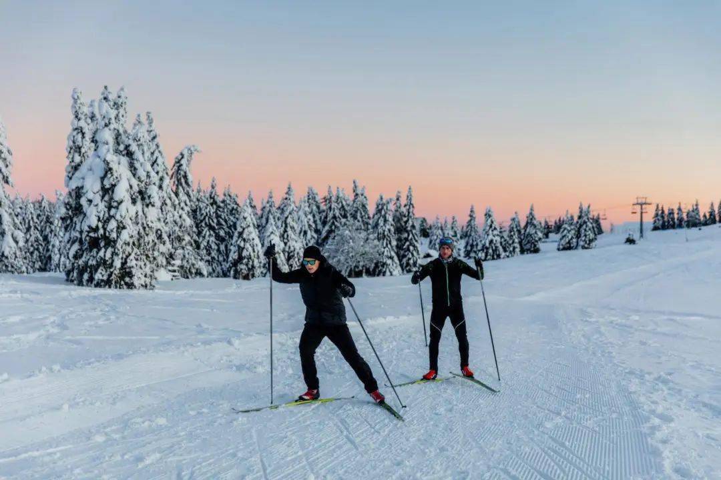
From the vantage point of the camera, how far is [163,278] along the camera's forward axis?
2936cm

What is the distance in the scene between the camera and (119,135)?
2383 centimetres

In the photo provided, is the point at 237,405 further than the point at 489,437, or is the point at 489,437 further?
the point at 237,405

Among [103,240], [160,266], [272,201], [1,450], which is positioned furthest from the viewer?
[272,201]

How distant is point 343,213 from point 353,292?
176 ft

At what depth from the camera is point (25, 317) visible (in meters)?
10.9

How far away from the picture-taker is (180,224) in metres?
34.1

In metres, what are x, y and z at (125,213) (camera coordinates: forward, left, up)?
(21.73, 12.38, 1.39)

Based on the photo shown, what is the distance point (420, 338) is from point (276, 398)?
5.20 m

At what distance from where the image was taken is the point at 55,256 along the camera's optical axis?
50094 mm

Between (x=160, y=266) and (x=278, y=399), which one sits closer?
(x=278, y=399)

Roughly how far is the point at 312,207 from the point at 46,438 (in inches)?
2325

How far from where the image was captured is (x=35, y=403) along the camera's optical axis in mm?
5770

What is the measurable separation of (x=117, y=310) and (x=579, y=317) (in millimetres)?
15213

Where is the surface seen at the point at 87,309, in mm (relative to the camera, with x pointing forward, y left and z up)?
(13211, 8746, -2216)

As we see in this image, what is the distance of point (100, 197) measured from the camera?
70.0 ft

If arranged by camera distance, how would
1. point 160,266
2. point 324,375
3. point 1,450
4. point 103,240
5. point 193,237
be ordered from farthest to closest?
point 193,237
point 160,266
point 103,240
point 324,375
point 1,450

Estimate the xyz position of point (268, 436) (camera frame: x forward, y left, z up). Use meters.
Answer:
(4.74, 1.06, -2.26)

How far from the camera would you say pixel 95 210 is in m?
21.3

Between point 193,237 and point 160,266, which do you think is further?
point 193,237

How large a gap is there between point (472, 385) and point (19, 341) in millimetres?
9096

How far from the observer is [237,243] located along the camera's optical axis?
4091cm

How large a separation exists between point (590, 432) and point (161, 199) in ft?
99.6
